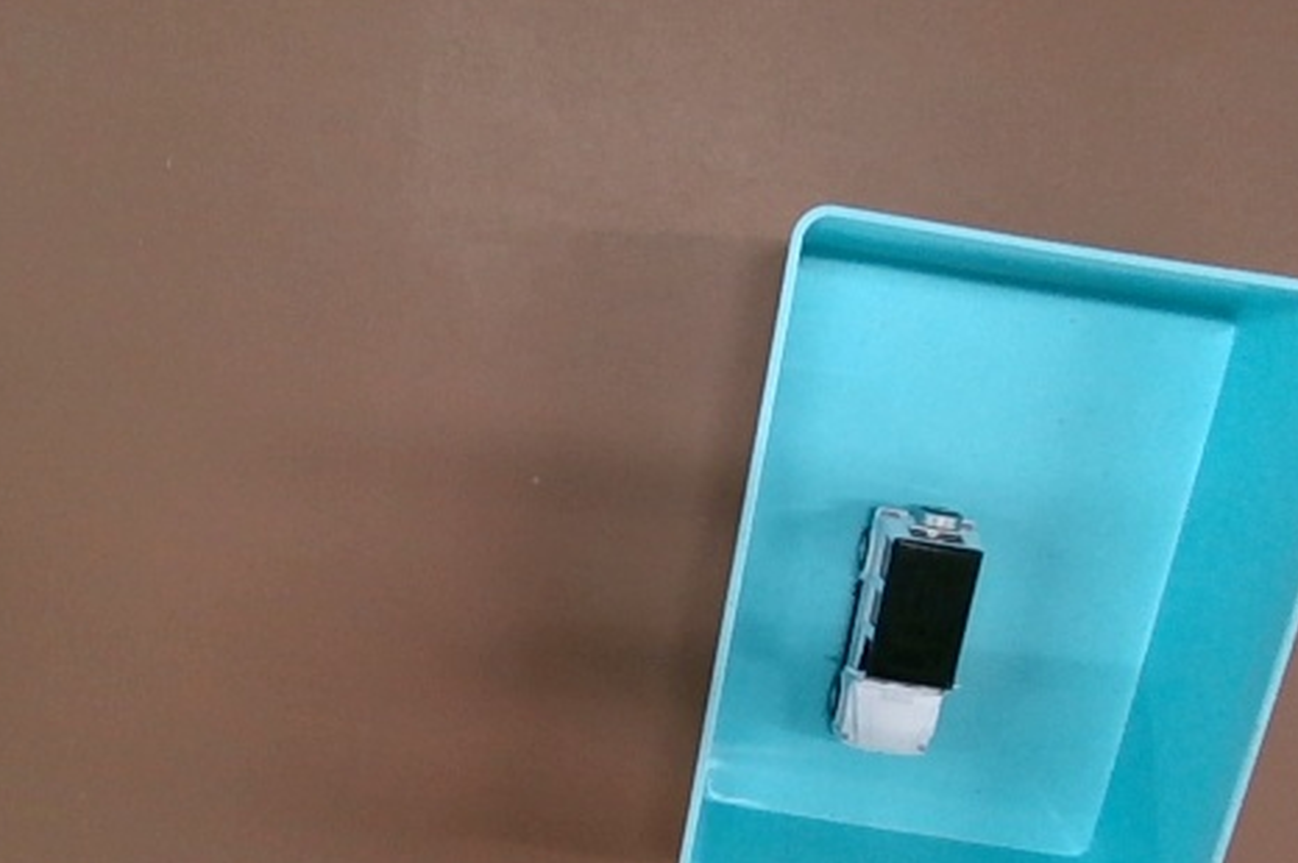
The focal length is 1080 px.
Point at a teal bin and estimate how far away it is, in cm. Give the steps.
Location: (1140, 424)
Opposite edges: (737, 552), (1289, 649)
Apparent span = sqrt((1289 - 737)^2 + (649 - 552)^2) = 560 px
True span ≈ 25.0 cm
Depth = focal length * true span / apparent span = 1080 * 25.0 / 560 = 48.2 cm
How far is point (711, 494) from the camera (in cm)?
55.1
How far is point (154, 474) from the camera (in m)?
0.56
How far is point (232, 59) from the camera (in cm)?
51.1
